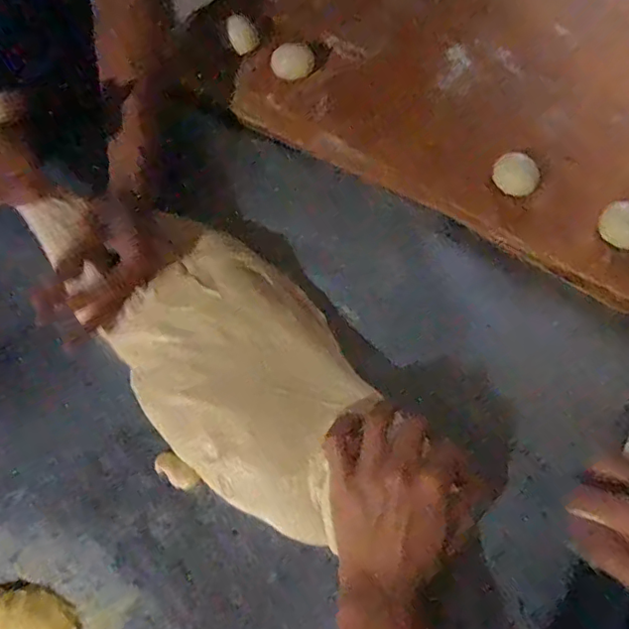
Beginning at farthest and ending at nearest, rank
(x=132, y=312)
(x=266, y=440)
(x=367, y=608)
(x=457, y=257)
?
(x=457, y=257) > (x=132, y=312) > (x=266, y=440) > (x=367, y=608)

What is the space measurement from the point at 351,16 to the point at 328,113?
12.9 centimetres

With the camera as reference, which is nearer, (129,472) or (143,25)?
(129,472)

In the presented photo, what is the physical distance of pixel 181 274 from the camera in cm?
48.8

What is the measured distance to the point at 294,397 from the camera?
0.445 metres

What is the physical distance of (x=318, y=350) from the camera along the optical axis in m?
0.472

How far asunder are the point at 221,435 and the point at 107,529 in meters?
0.115

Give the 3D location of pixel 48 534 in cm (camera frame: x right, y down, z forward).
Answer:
(-20.7, 17.1, 42.9)

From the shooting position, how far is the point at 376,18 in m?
0.648

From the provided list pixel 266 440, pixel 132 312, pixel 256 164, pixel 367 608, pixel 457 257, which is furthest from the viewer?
pixel 256 164

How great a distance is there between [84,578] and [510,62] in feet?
2.183

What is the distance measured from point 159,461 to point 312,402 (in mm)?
136

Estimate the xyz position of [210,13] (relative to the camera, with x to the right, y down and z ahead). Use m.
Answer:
(-0.114, -0.330, 0.603)

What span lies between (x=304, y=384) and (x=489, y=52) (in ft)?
1.507

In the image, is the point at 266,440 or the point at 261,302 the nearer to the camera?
the point at 266,440

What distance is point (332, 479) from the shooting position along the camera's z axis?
39.6cm

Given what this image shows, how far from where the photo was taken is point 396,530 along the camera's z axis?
0.377m

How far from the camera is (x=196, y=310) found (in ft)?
1.552

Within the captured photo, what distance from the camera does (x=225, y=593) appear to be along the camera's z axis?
0.415 m

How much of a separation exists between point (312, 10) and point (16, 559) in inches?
24.39

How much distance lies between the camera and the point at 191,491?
44.5 centimetres

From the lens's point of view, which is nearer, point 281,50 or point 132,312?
point 132,312

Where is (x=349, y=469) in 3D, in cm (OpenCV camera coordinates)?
(2.5, 11.1, 39.3)
